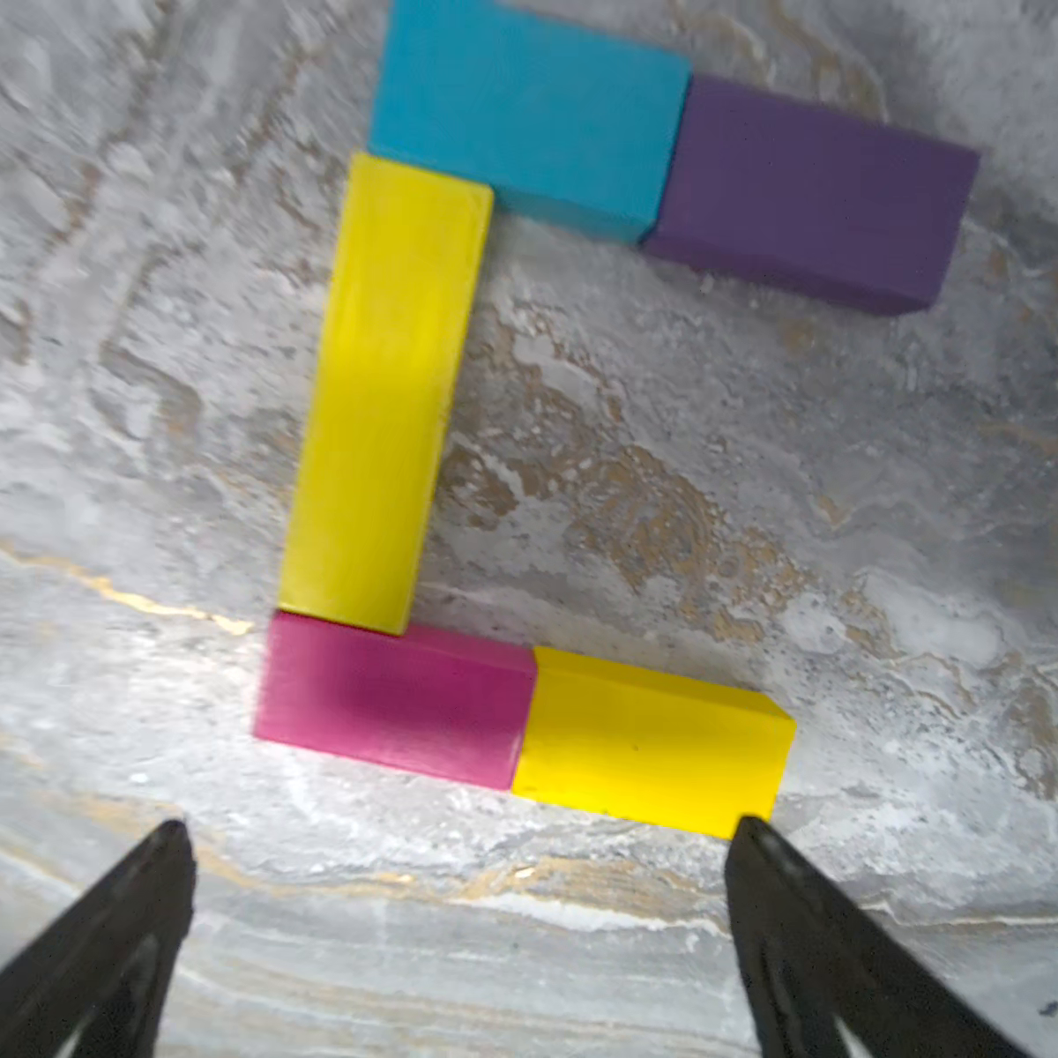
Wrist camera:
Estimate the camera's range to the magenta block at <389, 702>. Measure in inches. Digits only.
5.2
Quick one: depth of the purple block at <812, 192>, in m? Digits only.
0.122
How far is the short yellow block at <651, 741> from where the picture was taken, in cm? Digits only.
13.6
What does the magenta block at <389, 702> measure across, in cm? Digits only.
3.0
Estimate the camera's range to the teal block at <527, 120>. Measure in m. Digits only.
0.118
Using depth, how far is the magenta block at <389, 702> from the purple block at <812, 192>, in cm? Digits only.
13.4
